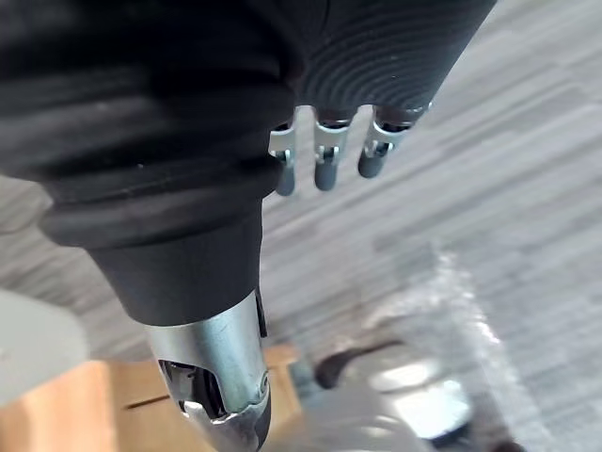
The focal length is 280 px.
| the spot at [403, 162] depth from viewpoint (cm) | 60 |
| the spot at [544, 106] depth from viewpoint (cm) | 55 |
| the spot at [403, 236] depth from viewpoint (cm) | 57 |
